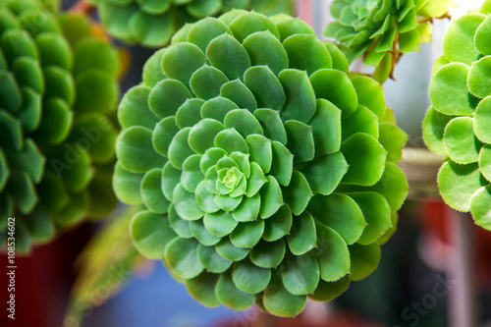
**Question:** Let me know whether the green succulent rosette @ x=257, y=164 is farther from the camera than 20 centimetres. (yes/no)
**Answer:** yes

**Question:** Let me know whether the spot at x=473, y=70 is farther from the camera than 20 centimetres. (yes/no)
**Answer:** yes

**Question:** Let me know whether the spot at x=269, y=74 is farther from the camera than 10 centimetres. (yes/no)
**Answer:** yes

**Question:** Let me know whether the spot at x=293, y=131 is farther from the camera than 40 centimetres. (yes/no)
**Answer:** no

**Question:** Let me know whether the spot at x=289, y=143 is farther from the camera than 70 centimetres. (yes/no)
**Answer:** no

